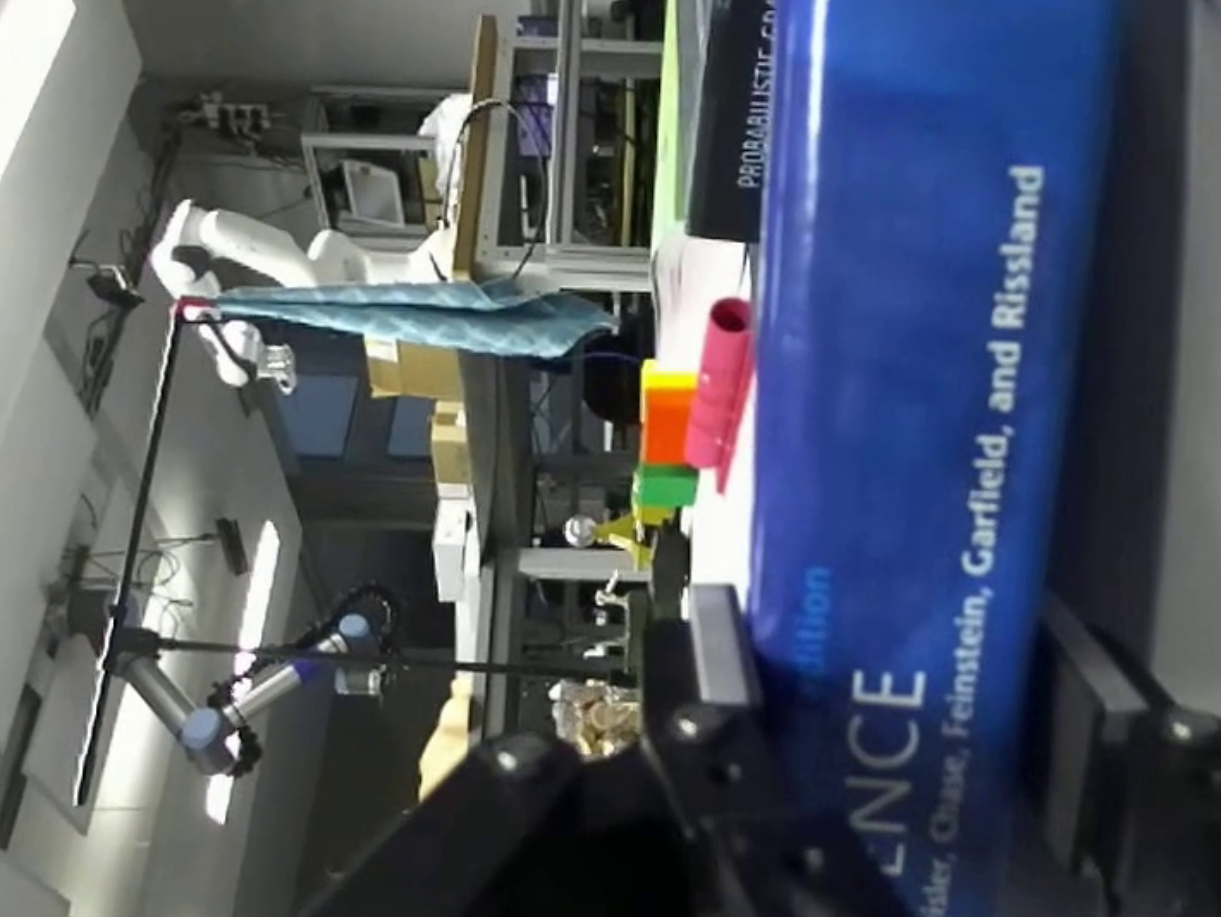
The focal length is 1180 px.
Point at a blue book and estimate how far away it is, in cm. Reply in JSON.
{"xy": [919, 329], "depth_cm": 12.8}
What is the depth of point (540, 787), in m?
0.114
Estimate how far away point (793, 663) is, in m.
0.139
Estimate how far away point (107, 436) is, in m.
4.255
